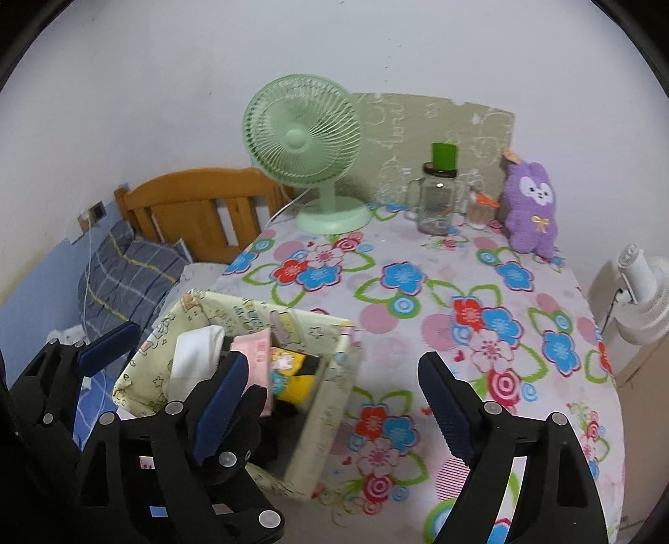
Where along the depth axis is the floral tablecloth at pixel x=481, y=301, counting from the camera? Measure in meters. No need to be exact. 0.35 m
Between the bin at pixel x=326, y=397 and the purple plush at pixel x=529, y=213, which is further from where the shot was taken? The purple plush
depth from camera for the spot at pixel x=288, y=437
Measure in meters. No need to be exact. 0.20 m
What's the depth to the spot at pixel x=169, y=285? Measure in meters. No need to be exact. 0.75 m
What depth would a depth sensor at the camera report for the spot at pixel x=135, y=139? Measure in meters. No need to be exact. 0.67 m
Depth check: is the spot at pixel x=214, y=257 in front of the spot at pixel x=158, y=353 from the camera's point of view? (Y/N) N
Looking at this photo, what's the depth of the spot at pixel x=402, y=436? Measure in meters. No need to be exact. 0.22 m
